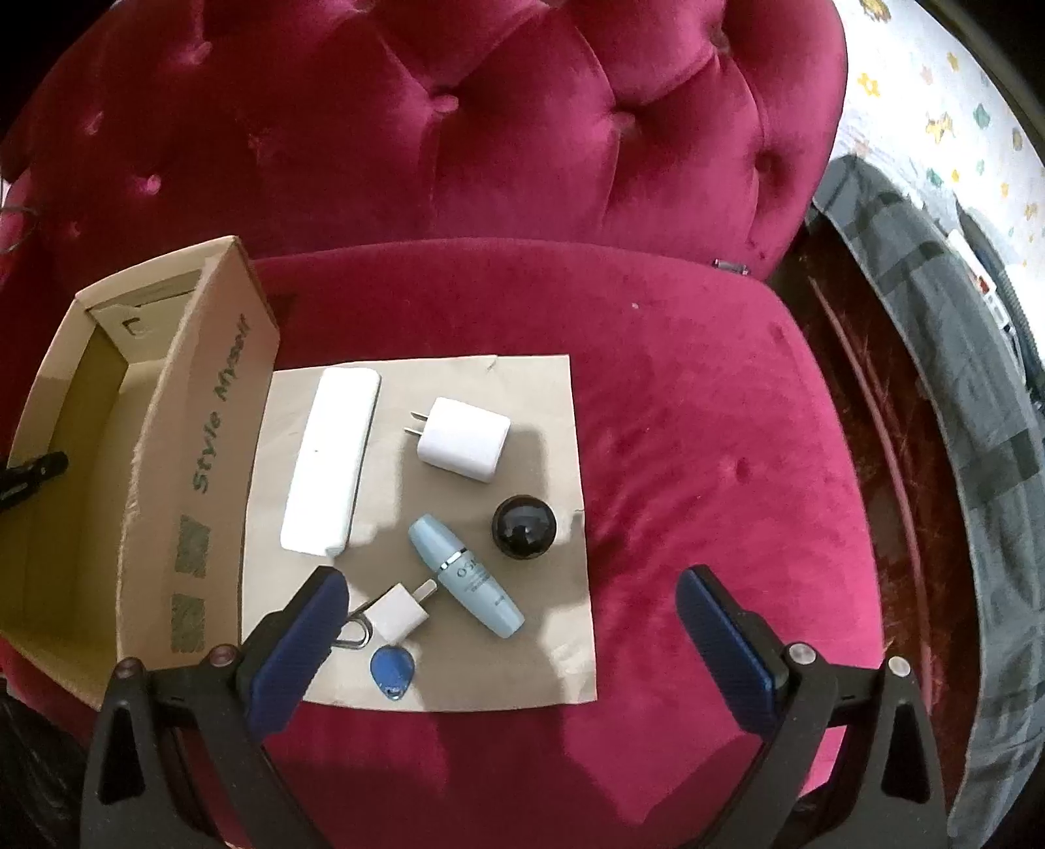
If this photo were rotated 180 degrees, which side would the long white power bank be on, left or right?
right
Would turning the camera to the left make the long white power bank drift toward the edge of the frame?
no
